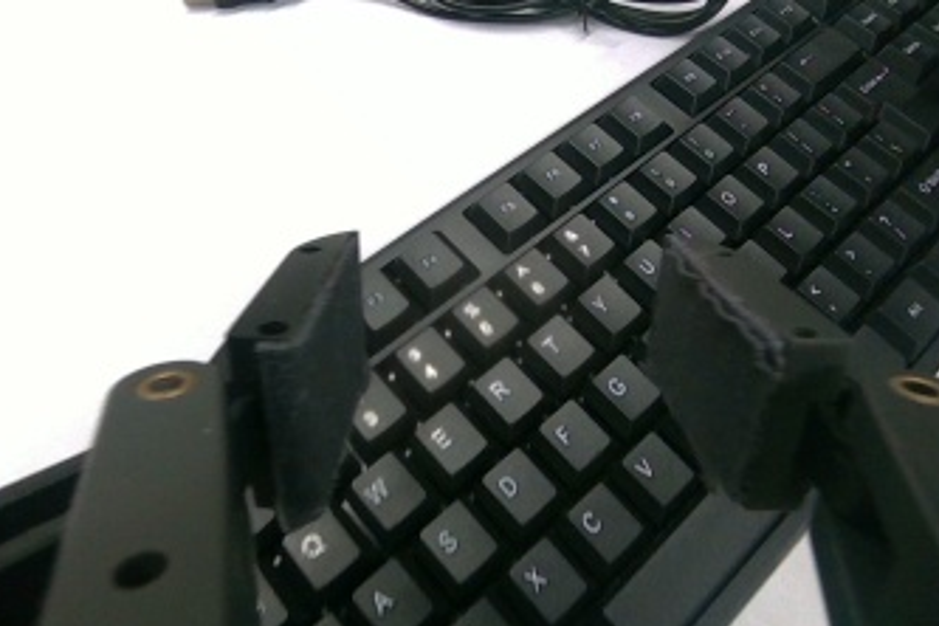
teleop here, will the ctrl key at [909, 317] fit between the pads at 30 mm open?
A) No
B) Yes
B)
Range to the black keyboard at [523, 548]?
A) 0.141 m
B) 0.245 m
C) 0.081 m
A)
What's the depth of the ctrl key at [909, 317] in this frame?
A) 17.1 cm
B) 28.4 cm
A)
